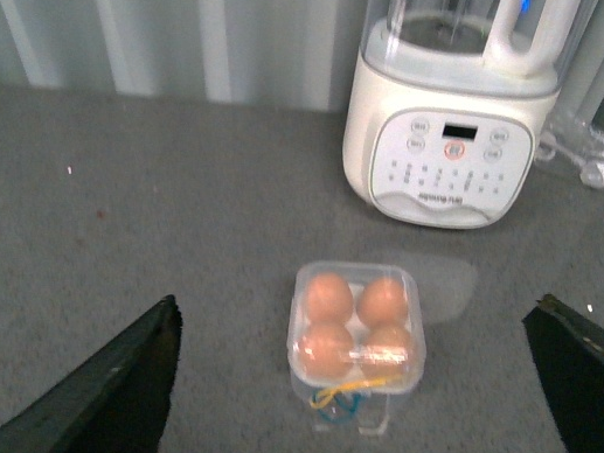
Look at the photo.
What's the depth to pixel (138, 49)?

705 millimeters.

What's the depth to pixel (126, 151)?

632 millimeters.

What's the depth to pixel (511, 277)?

489 millimeters.

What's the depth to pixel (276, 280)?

462 millimeters.

